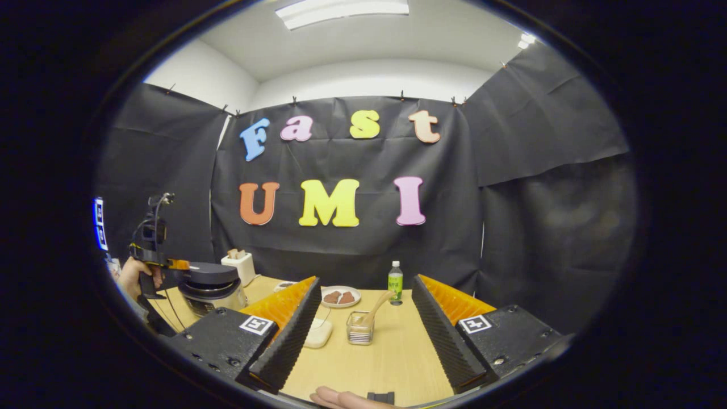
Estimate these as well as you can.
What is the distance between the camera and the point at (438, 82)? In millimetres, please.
About 1225 millimetres
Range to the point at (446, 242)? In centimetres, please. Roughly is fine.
About 95 centimetres
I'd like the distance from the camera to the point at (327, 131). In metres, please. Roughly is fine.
About 1.07 metres
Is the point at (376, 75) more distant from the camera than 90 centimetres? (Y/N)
Y
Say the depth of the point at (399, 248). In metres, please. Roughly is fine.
About 0.98 metres
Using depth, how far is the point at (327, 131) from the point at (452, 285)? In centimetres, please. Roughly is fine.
About 134 centimetres
